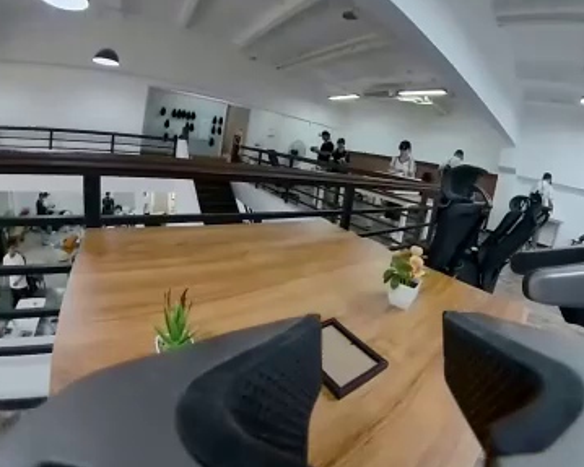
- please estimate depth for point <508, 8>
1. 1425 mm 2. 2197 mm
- 1.
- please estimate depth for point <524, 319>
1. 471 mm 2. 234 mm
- 1.
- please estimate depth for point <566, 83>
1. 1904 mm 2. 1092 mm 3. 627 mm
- 1.
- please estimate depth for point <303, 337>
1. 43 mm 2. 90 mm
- 2.
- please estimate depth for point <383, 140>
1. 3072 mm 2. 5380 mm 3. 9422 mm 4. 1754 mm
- 2.
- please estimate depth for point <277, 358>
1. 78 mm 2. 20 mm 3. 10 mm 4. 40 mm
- 1.
